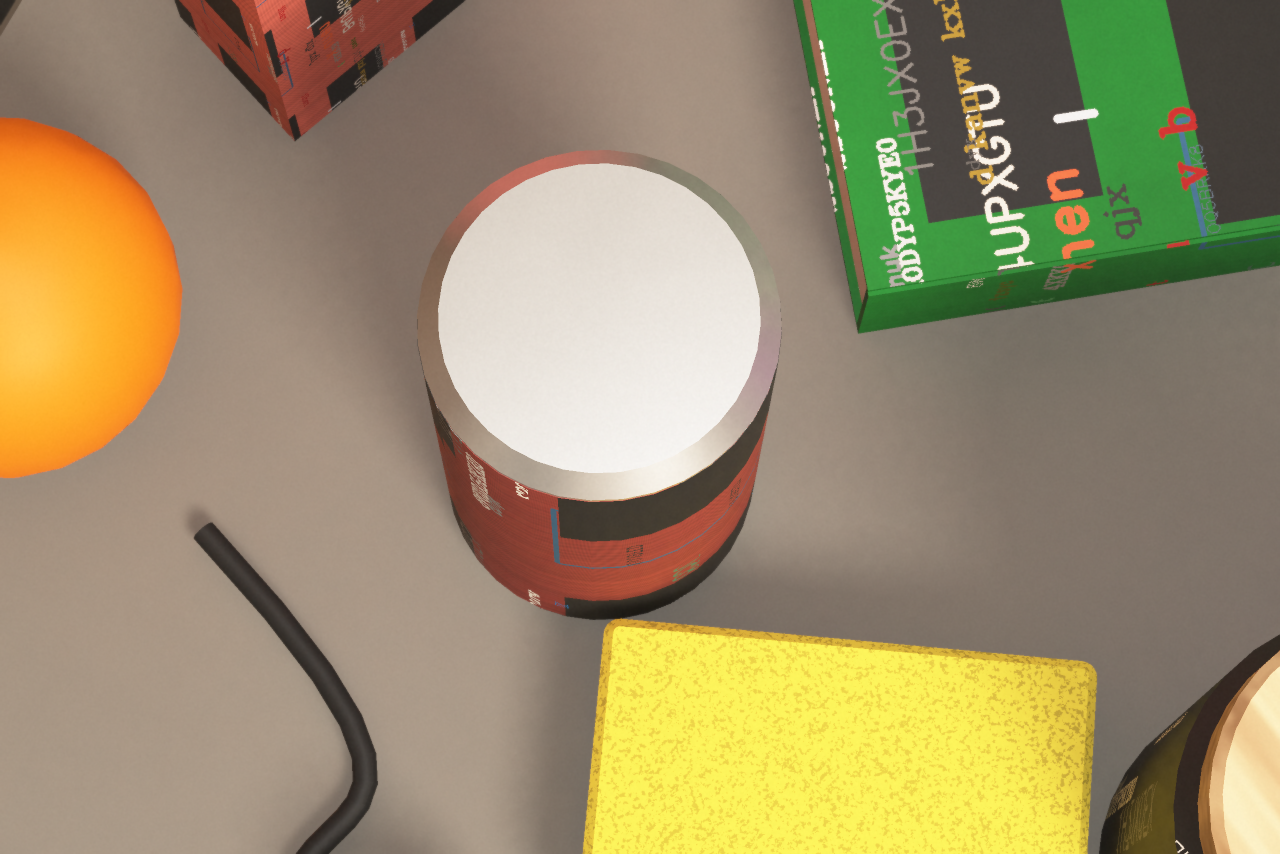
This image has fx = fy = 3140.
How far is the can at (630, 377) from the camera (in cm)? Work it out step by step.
Real size: about 6.4 cm
Endpoints: (434, 420), (779, 346)
Size in pixels = sqrt((779 - 434)^2 + (420 - 346)^2) = 353 px
Distance = focal length * real size / size in pixels = 3140 * 6.4 / 353 = 56.9 cm
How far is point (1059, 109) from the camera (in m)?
0.67
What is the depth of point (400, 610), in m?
0.67
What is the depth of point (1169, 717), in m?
0.67
